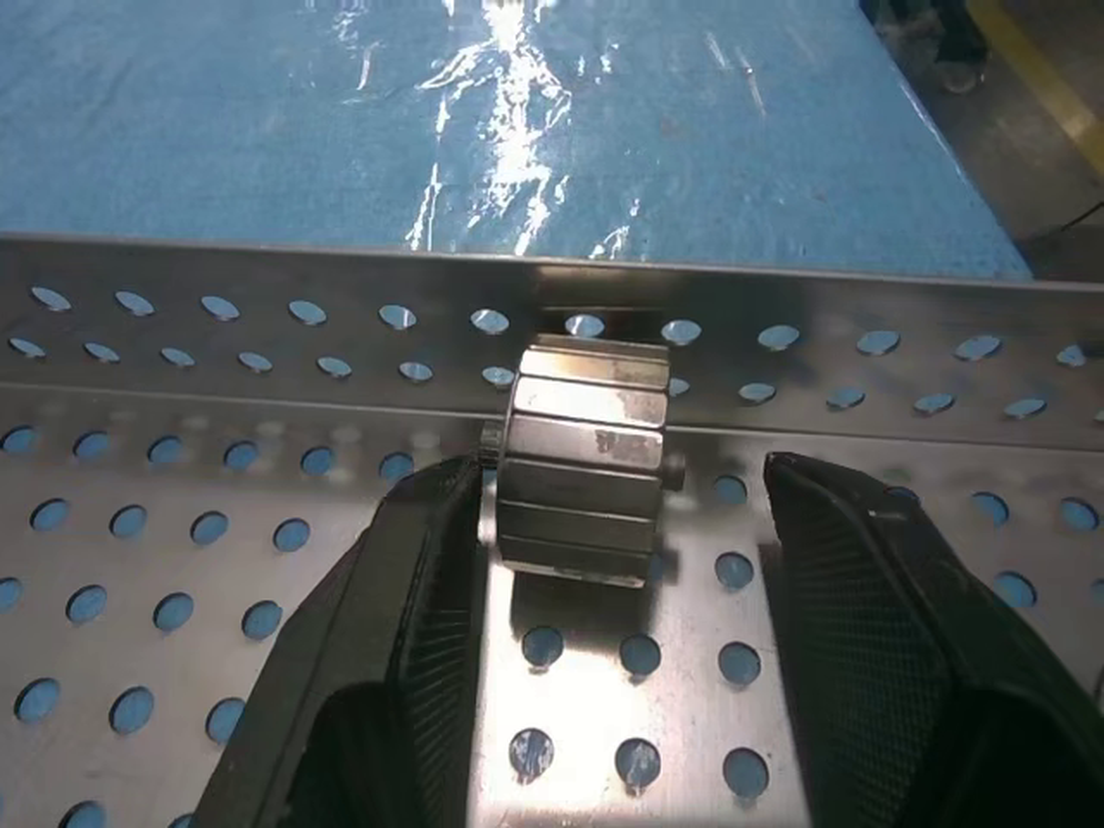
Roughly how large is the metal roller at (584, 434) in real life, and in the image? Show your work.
Real span ≈ 3.4 cm
Opposite edges: (570, 577), (594, 340)
Span in pixels = sqrt((594 - 570)^2 + (577 - 340)^2) = 238 px
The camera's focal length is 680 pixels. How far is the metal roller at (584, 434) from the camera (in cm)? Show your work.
Depth = focal length * real span / span in pixels = 680 * 3.4 / 238 = 9.7 cm
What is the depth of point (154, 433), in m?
0.125
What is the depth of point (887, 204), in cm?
15.2
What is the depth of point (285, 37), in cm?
21.1
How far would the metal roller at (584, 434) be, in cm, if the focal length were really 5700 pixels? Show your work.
Depth = focal length * real span / span in pixels = 5700 * 3.4 / 238 = 81.4 cm
